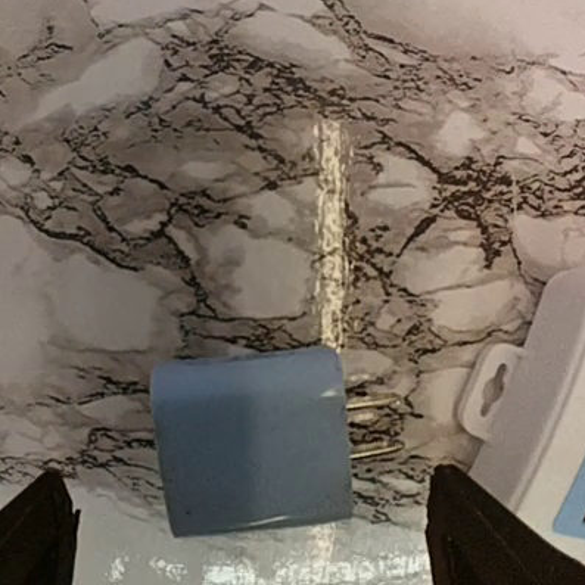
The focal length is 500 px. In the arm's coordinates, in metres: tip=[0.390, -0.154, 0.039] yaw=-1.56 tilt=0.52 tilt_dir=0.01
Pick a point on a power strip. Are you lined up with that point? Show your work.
Power strip: at (578, 411)
Where the gripper would land: (250, 489)
Offset right in the picture ≈ 0.078 m
Offset up in the picture ≈ 0.012 m
Picture right, in the arm's axes = (cos(yaw), sin(yaw)) = (cos(-1.56), sin(-1.56)) = (0.011, -1.000)
Picture up, in the arm's axes = (-sin(yaw), cos(yaw)) = (1.000, 0.011)
Move = offset right · picture right + offset up · picture up = 0.078 · (0.011, -1.000) + 0.012 · (1.000, 0.011) = (0.013, -0.078) m
Goal = tip + move = (0.390, -0.154) + (0.013, -0.078) = (0.403, -0.232) m
Distance to move = √(0.013² + (-0.078)²) = 0.079 m
Lined up (within 0.02 m)? 0.079 ≥ 0.02, so no
